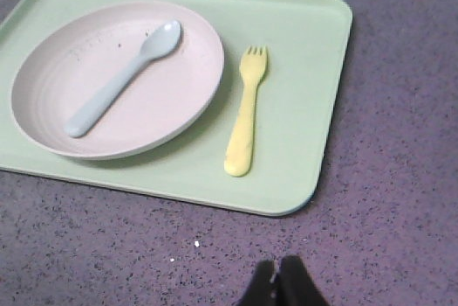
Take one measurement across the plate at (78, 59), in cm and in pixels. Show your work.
Real size ≈ 19.5 cm
Edge pixels: (17, 125), (219, 38)
Size in the image = sqrt((219 - 17)^2 + (125 - 38)^2) = 220 px
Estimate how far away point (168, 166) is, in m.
0.371
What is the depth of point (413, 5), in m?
0.473
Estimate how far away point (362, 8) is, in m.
0.477
